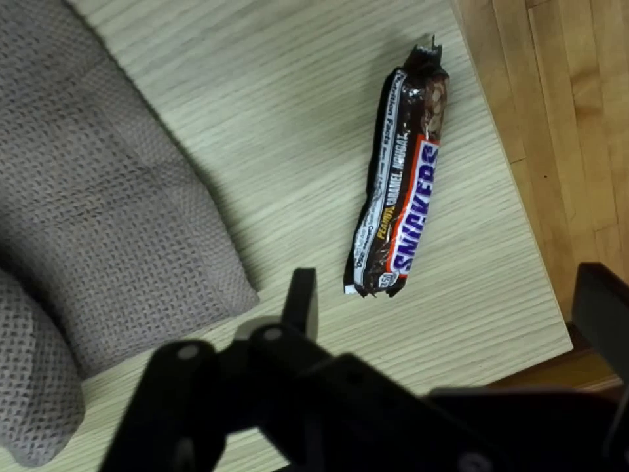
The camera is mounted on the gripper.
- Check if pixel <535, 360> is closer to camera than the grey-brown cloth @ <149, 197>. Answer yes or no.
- no
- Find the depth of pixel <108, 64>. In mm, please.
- 234 mm
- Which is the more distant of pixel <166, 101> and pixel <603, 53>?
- pixel <603, 53>
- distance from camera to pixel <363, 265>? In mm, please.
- 258 mm
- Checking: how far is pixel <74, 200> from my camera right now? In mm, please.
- 258 mm
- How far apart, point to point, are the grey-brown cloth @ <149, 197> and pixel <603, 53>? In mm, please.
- 908 mm
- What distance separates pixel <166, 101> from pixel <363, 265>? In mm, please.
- 130 mm
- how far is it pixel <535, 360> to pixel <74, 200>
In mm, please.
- 294 mm
